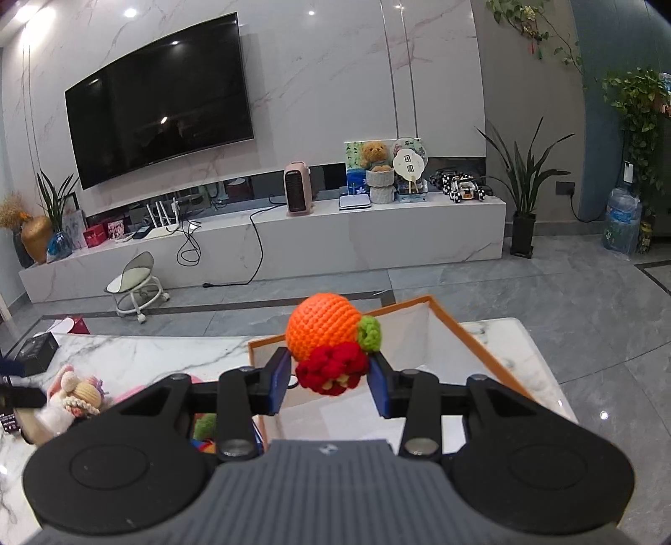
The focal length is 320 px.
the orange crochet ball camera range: 13.5 centimetres.
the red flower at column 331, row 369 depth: 12.0 centimetres.
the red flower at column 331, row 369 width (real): 3.0 centimetres.
